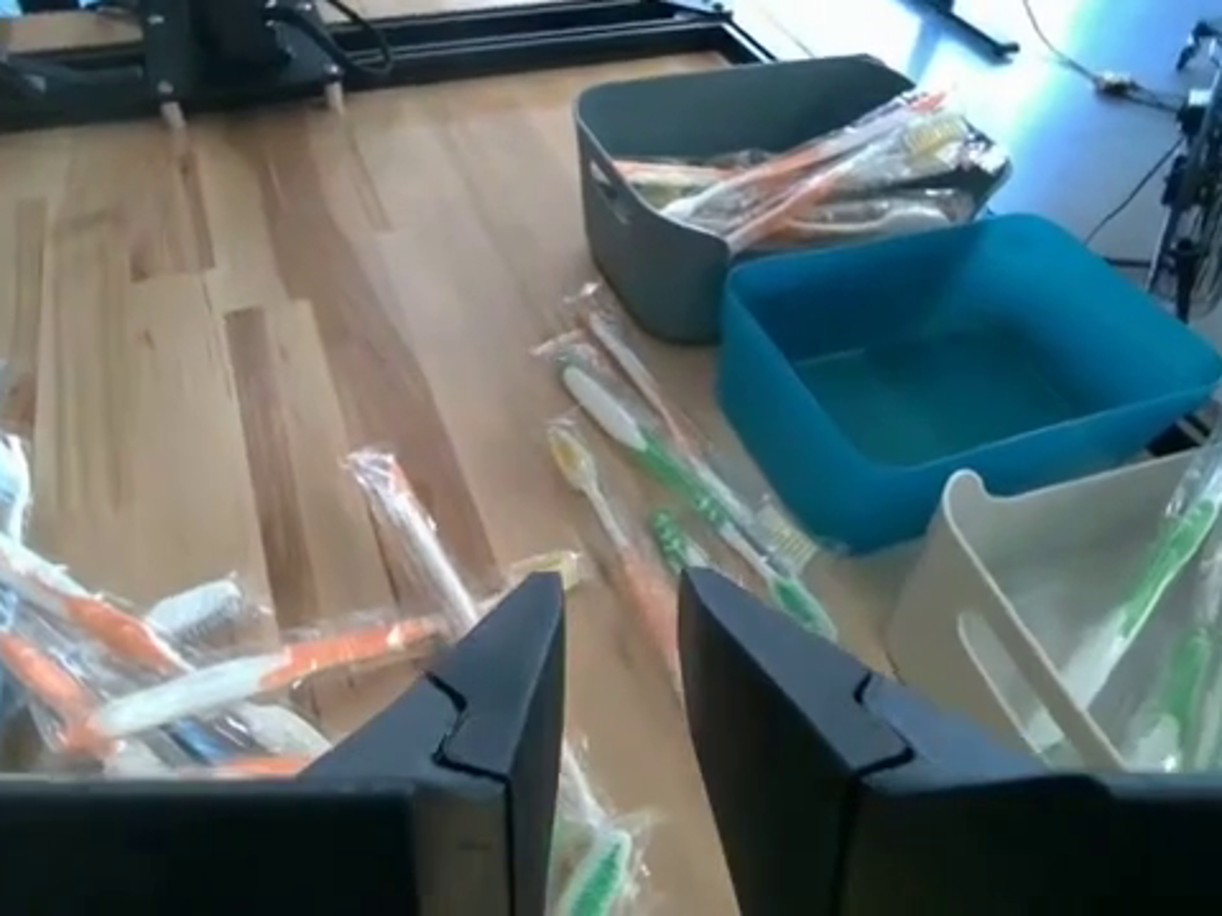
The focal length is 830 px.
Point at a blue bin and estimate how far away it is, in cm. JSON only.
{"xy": [937, 353], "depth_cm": 43.0}
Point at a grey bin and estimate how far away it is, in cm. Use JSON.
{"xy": [756, 108], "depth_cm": 48.0}
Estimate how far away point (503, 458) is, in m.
0.370
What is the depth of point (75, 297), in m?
0.425
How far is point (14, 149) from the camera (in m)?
0.512
